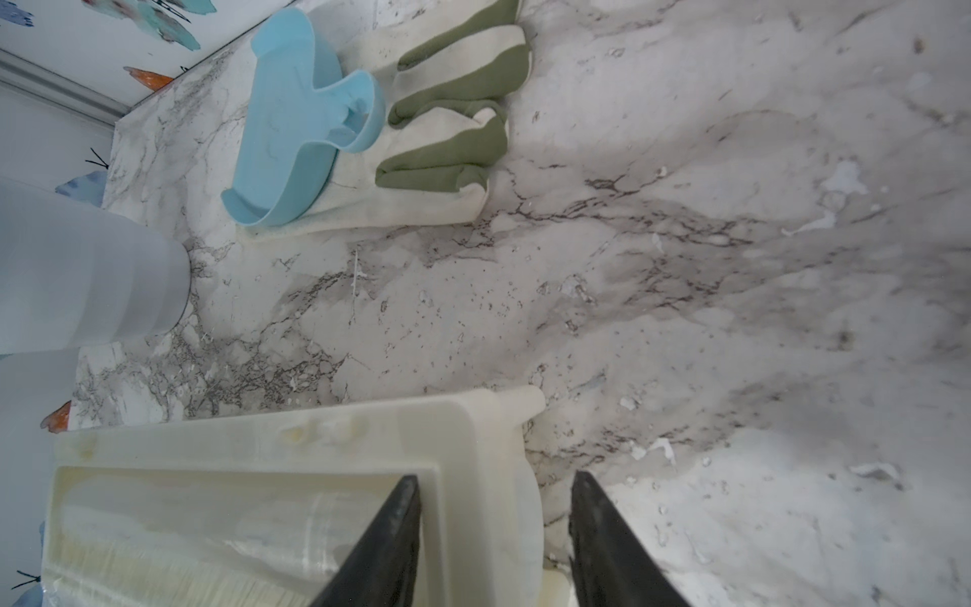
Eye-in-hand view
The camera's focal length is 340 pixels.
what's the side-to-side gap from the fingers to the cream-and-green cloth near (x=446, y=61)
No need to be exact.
Something like 1 inch to the left.
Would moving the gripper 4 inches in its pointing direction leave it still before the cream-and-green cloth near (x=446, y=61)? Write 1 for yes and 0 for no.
1
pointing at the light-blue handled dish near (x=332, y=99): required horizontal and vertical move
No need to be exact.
Jog 4 inches to the left and 4 inches up.
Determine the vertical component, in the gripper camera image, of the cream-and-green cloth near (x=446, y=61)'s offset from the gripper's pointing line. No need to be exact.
Looks like 5 inches up.
